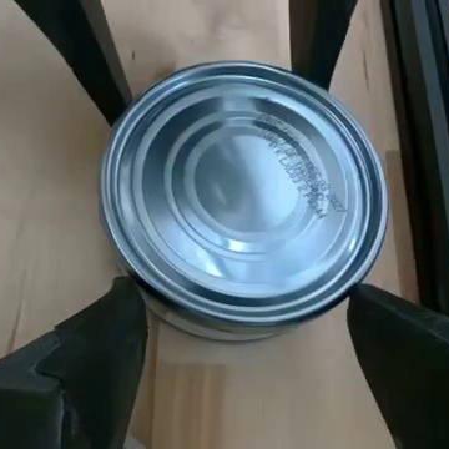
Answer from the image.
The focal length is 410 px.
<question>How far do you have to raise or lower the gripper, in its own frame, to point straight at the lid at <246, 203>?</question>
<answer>2.4 centimetres up</answer>
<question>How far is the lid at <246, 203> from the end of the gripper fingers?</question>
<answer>around 2.5 centimetres</answer>
